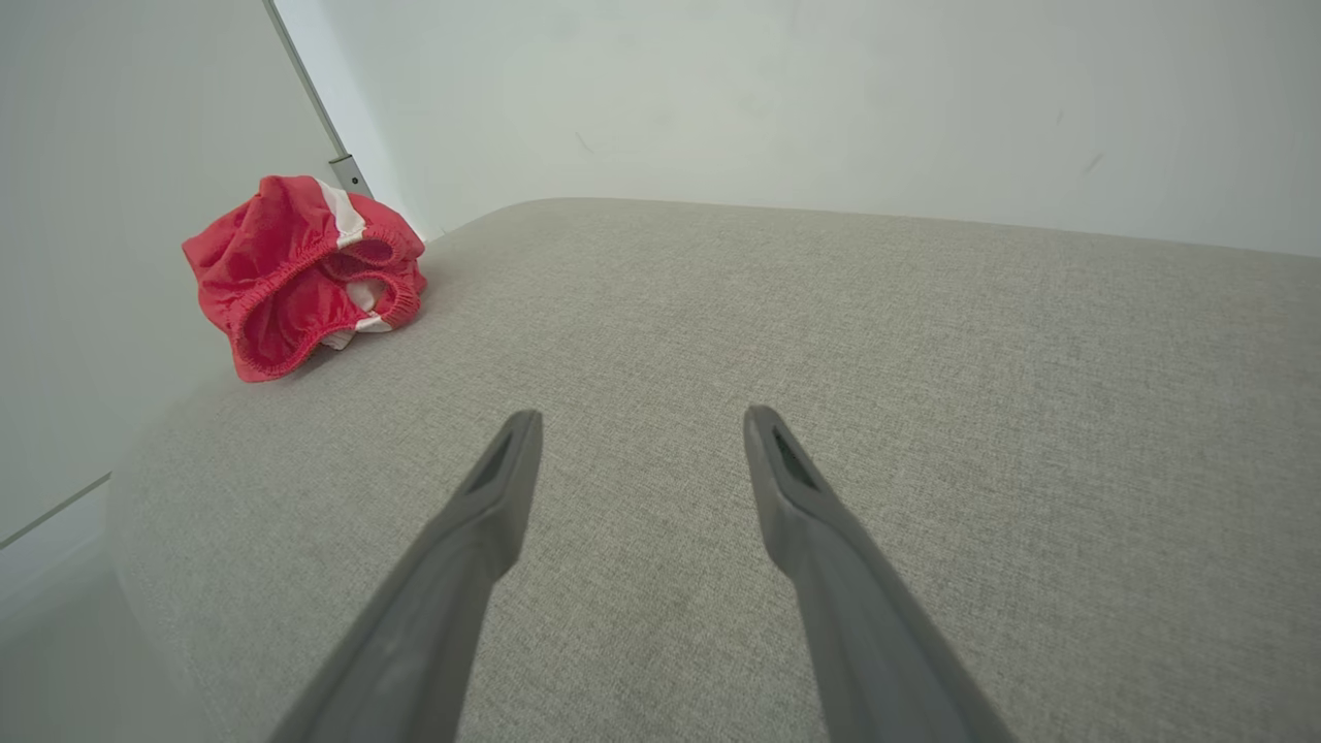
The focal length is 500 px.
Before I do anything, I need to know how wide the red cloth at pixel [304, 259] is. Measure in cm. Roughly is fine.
14 cm.
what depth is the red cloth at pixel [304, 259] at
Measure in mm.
330 mm.
